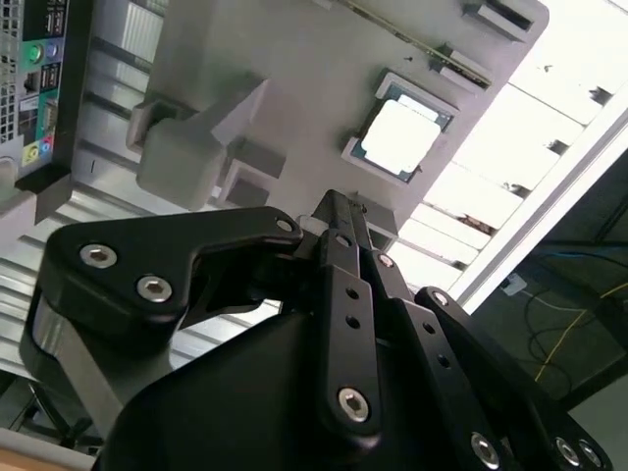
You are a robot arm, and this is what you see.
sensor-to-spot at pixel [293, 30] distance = 25 centimeters
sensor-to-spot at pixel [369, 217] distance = 28 centimeters
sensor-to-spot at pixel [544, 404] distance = 9 centimeters
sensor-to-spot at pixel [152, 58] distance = 27 centimeters
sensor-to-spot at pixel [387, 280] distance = 12 centimeters
